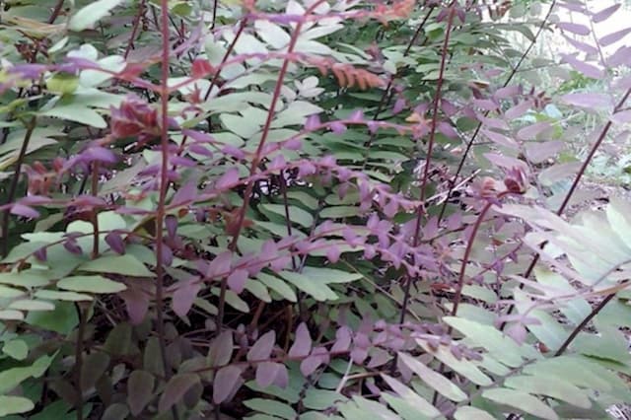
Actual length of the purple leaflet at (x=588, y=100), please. 4.3 cm
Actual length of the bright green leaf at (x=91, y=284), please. 4.8 cm
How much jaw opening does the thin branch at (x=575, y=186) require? 0.4 cm
